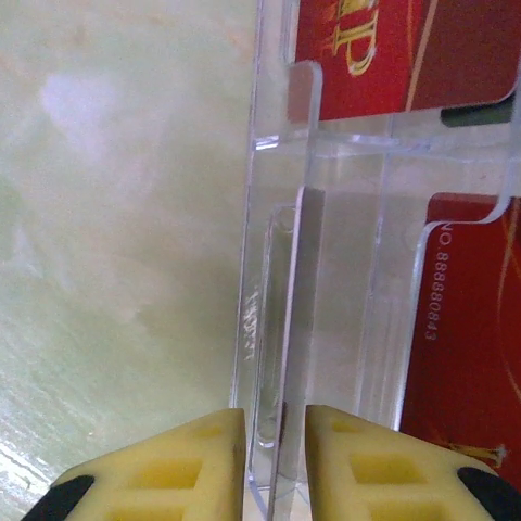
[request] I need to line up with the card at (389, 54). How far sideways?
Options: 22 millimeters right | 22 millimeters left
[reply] 22 millimeters right
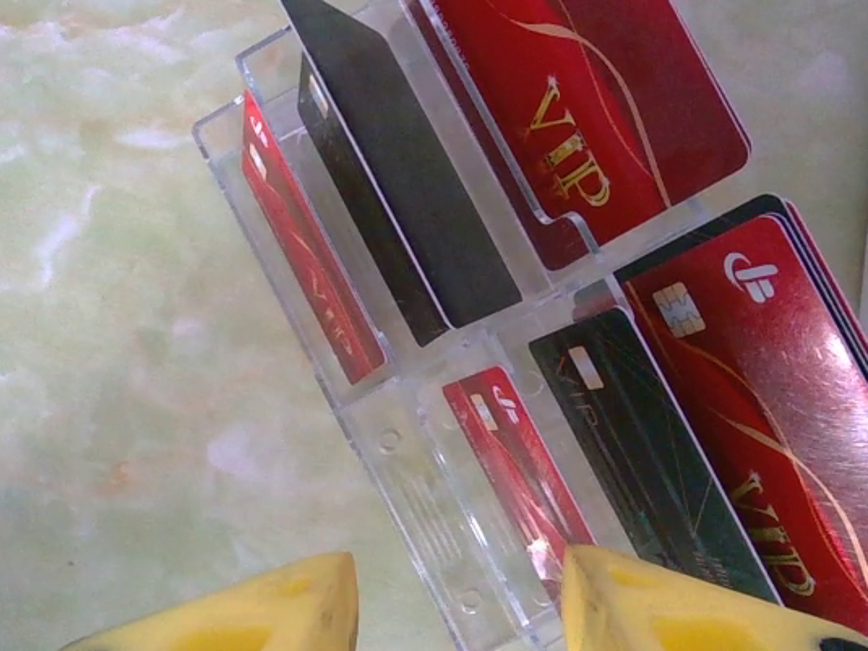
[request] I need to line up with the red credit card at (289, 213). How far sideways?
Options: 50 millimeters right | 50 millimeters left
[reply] 50 millimeters left
